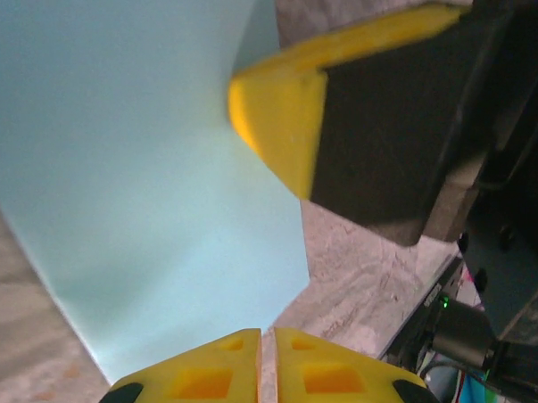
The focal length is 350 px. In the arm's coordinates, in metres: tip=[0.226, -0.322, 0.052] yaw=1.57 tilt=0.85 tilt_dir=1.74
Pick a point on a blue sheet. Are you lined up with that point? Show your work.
Blue sheet: pixel (161, 236)
Going straight down, the gripper lands at: (179, 294)
Error right in the image ≈ -0.005 m
Error up in the image ≈ 0.023 m
Image right, in the arm's axes = (cos(yaw), sin(yaw)) = (cos(1.57), sin(1.57)) = (0.001, 1.000)
Image up, in the arm's axes = (-sin(yaw), cos(yaw)) = (-1.000, 0.001)
Move = error right × image right + error up × image up = -0.005 × (0.001, 1.000) + 0.023 × (-1.000, 0.001) = (-0.023, -0.005) m
New position = tip + move = (0.226, -0.322) + (-0.023, -0.005) = (0.203, -0.327) m
Distance to move = √((-0.023)² + (-0.005)²) = 0.024 m
Lined up (within 0.02 m)? 0.024 ≥ 0.02, so no
